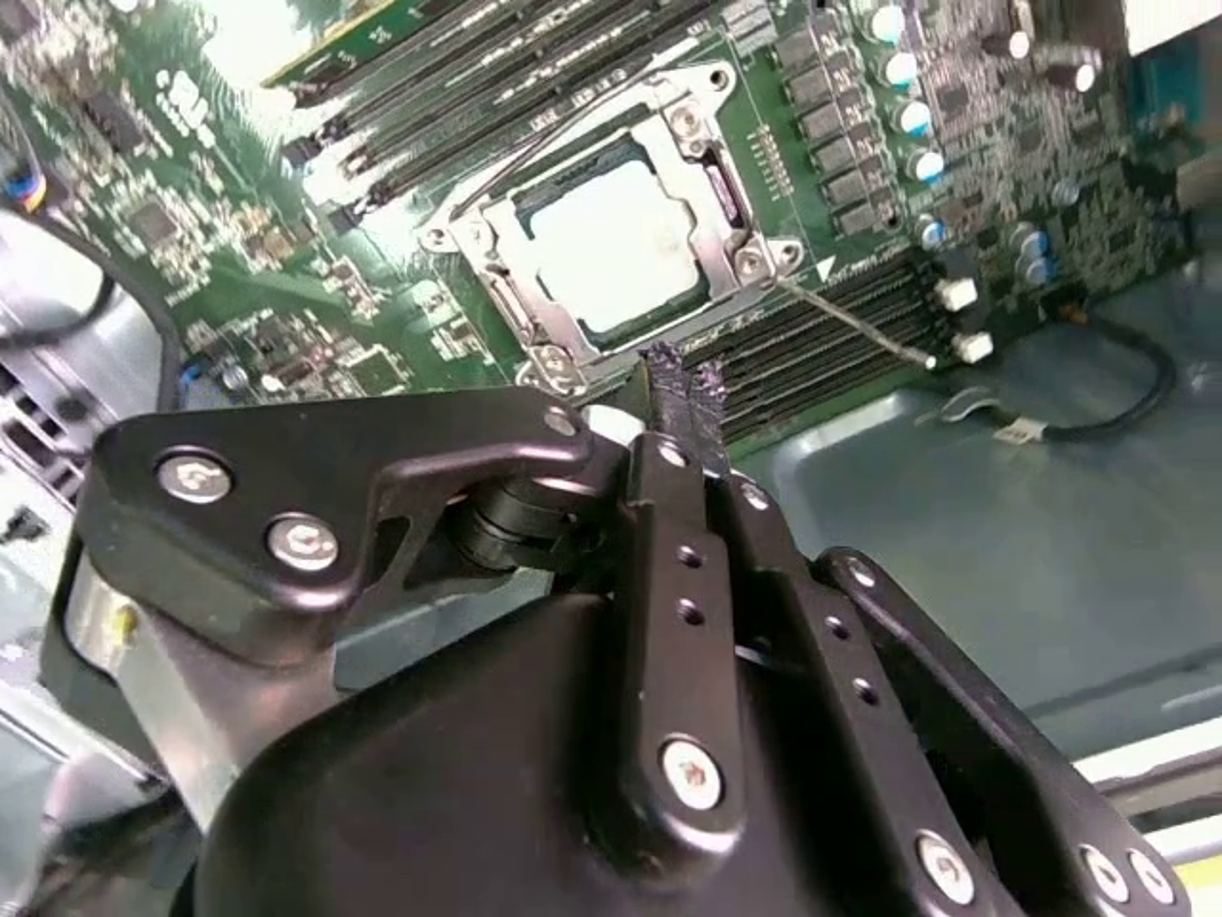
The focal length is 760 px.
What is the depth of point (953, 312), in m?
0.232
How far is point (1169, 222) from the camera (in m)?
0.231
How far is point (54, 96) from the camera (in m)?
0.209
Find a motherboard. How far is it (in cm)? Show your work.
Pixel: (401, 195)
Endpoints: (73, 224), (1182, 224)
Apparent size = 1182 - 73 = 1109 px
True size ≈ 33.9 cm
Depth = focal length · true size / apparent size = 760 · 33.9 / 1109 = 23.2 cm
